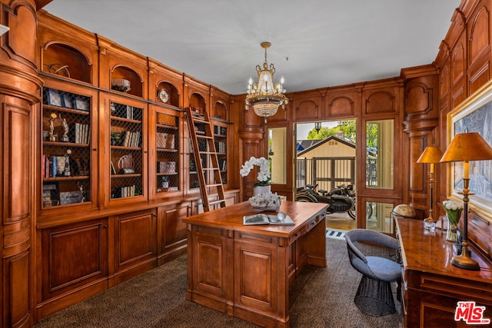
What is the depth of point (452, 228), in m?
2.078
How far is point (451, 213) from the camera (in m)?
2.020
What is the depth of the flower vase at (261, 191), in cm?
474.6
